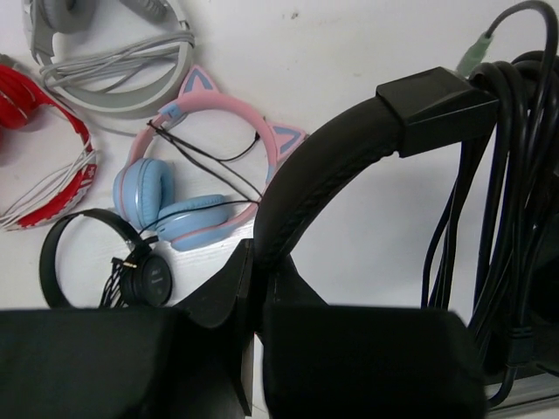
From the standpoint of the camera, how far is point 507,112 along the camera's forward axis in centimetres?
8.7

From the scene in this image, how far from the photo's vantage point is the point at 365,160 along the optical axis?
3.53 inches

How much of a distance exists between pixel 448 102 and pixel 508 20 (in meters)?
0.531

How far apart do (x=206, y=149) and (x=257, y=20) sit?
0.191 metres

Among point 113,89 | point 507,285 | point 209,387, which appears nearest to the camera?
point 209,387

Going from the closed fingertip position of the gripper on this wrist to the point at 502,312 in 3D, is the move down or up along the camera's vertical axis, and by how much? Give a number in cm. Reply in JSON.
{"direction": "down", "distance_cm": 2.1}

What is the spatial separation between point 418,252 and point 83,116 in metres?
0.482

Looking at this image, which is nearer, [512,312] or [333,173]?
[333,173]

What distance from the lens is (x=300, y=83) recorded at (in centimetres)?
46.6

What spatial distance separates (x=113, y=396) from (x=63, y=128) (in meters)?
0.528

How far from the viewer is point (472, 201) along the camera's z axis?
18.19 inches

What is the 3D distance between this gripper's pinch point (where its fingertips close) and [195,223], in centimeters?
25.2

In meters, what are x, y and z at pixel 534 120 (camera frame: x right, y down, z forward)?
(0.067, -0.024, 0.090)

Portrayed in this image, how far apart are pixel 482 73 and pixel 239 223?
34.3 cm

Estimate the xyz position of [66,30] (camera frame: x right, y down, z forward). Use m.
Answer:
(-0.270, -0.231, 0.431)

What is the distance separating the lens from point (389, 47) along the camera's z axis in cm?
46.8

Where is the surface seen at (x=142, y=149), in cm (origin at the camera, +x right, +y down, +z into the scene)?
(-17.2, -7.9, 42.9)

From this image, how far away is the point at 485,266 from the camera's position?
0.422 ft

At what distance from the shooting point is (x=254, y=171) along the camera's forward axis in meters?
0.459

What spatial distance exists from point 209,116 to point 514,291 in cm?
41.7

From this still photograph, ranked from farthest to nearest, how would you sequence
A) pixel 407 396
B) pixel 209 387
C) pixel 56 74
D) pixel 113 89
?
1. pixel 113 89
2. pixel 56 74
3. pixel 209 387
4. pixel 407 396

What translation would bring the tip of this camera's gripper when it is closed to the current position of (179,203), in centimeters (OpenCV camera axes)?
(-10.6, -2.6, 23.5)

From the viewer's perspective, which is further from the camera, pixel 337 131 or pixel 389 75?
pixel 389 75

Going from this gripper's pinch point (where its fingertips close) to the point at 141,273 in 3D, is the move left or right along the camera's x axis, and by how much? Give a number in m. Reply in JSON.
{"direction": "left", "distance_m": 0.154}

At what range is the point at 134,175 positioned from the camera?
0.387 meters

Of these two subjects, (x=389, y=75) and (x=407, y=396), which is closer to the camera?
(x=407, y=396)

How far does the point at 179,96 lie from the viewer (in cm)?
43.0
